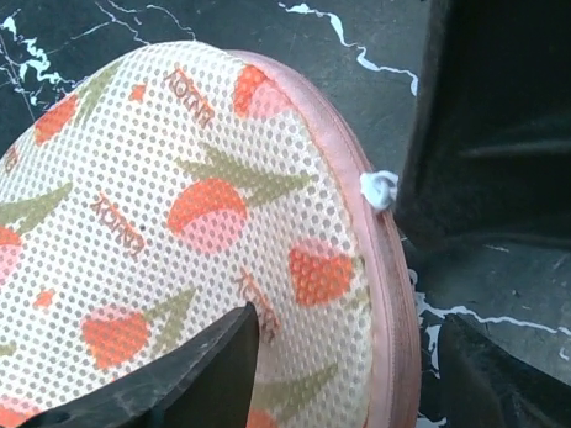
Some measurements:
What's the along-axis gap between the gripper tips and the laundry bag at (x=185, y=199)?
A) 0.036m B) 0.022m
A
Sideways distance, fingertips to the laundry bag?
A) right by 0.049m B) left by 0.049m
B
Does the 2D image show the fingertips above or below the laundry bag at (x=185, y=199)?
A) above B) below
B
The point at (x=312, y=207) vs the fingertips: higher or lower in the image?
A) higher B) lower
A
